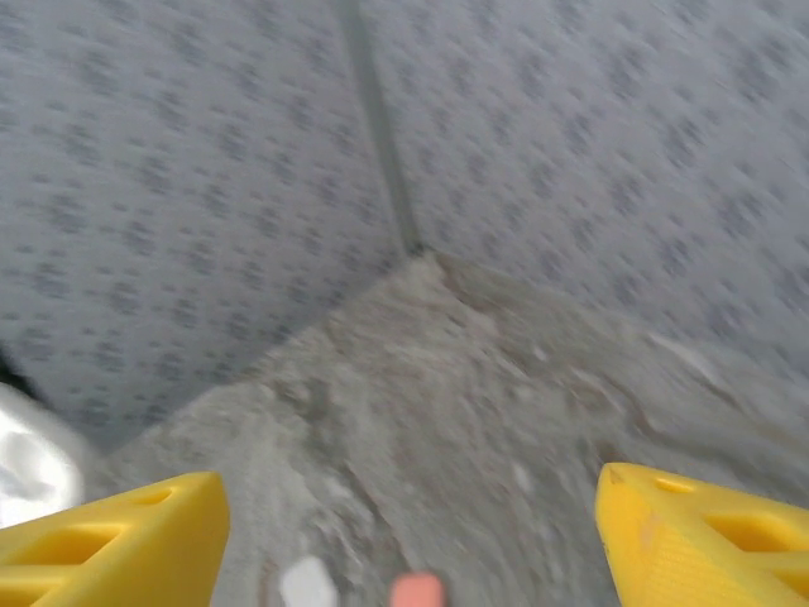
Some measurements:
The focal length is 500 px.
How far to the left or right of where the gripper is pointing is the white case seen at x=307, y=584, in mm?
89 mm left, more or less.

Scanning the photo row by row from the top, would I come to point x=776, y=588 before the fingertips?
No.

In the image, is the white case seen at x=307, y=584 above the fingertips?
No.

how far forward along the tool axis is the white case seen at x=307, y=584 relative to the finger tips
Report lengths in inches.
That'd be 8.2 in.

